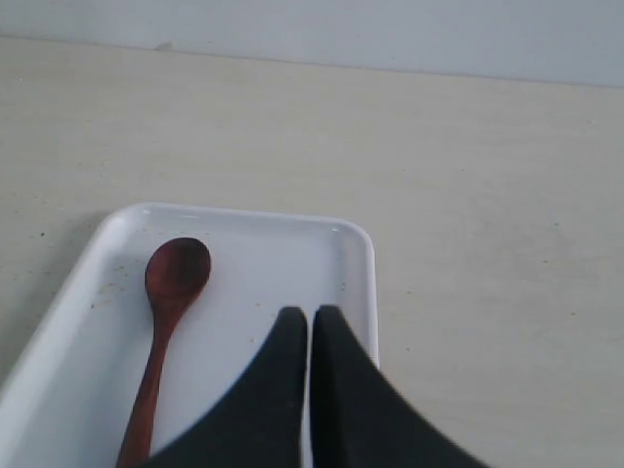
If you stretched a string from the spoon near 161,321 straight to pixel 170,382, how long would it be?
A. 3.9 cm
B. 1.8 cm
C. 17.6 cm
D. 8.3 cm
A
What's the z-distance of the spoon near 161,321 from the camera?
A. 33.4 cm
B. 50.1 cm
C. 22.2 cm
A
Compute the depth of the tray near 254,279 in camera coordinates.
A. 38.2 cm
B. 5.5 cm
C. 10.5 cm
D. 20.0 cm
A
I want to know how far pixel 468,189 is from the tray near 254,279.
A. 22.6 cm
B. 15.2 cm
A
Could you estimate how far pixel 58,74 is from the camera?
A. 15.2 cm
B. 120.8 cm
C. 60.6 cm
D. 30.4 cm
C
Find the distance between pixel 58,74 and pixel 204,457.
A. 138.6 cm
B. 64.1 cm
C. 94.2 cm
B
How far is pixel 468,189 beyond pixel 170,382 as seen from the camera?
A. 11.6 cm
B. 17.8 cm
B
